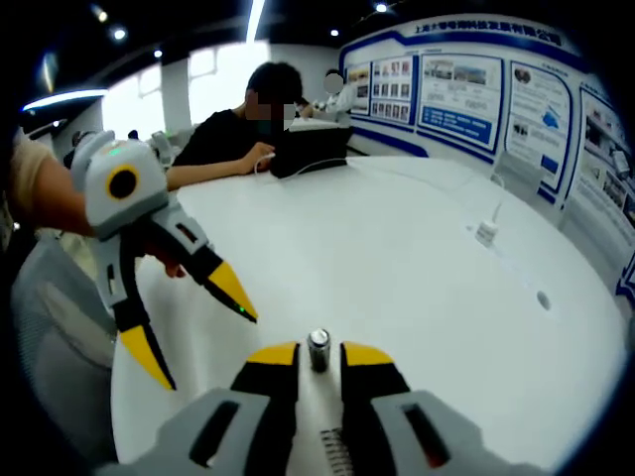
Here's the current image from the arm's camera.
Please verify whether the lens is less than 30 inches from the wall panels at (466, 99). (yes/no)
No.
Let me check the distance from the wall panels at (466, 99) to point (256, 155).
Estimated: 89.3 inches.
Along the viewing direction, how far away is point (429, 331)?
It's about 7.1 inches away.
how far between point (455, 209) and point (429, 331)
Straight line: 13.2 inches.
